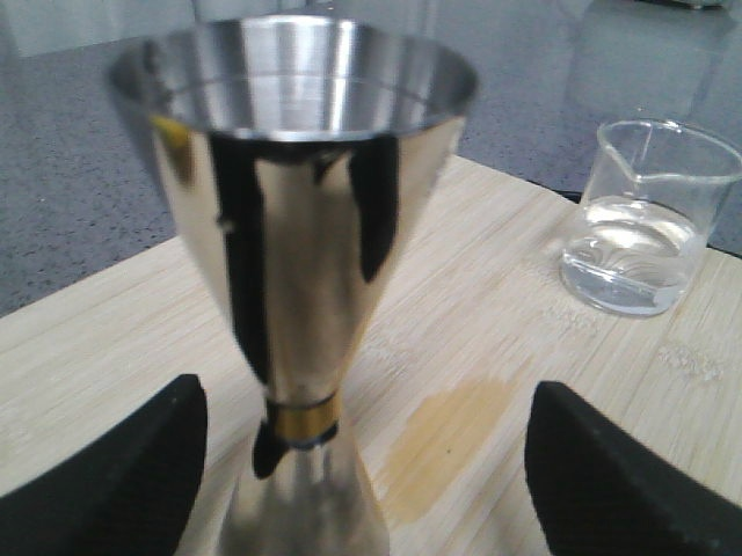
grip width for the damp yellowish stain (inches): 0.8
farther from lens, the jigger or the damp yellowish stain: damp yellowish stain
